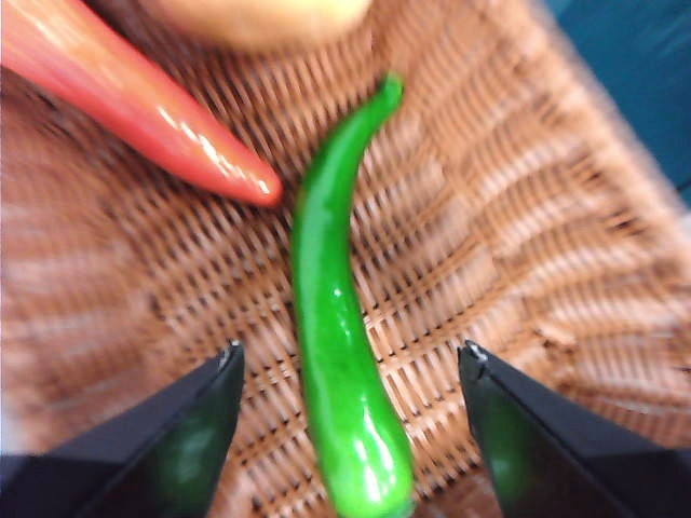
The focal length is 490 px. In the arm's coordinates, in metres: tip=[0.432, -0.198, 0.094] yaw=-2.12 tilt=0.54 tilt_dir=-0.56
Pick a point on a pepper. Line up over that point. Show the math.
Pepper: pixel (340, 368)
Where the gripper would land: (356, 371)
Error right in the image ≈ -0.005 m
Error up in the image ≈ 0.001 m
Image right, in the arm's axes = (cos(yaw), sin(yaw)) = (cos(-2.12), sin(-2.12)) = (-0.522, -0.853)
Image up, in the arm's axes = (-sin(yaw), cos(yaw)) = (0.853, -0.522)
Move = error right * image right + error up * image up = -0.005 * (-0.522, -0.853) + 0.001 * (0.853, -0.522) = (0.003, 0.004) m
New position = tip + move = (0.432, -0.198) + (0.003, 0.004) = (0.435, -0.194) m
Length of the move = sqrt(0.003^2 + 0.004^2) = 0.005 m
Lined up to begin with (within 0.02 m)? 0.005 < 0.02, so yes
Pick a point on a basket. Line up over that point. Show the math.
Basket: pixel (518, 271)
Where the gripper would land: (356, 371)
Error right in the image ≈ 0.065 m
Error up in the image ≈ 0.037 m
Image right, in the arm's axes = (cos(yaw), sin(yaw)) = (cos(-2.12), sin(-2.12)) = (-0.522, -0.853)
Image up, in the arm's axes = (-sin(yaw), cos(yaw)) = (0.853, -0.522)
Move = error right * image right + error up * image up = 0.065 * (-0.522, -0.853) + 0.037 * (0.853, -0.522) = (-0.002, -0.075) m
New position = tip + move = (0.432, -0.198) + (-0.002, -0.075) = (0.430, -0.273) m
Length of the move = sqrt((-0.002)^2 + (-0.075)^2) = 0.075 m
Lined up to begin with (within 0.02 m)? 0.075 >= 0.02, so no
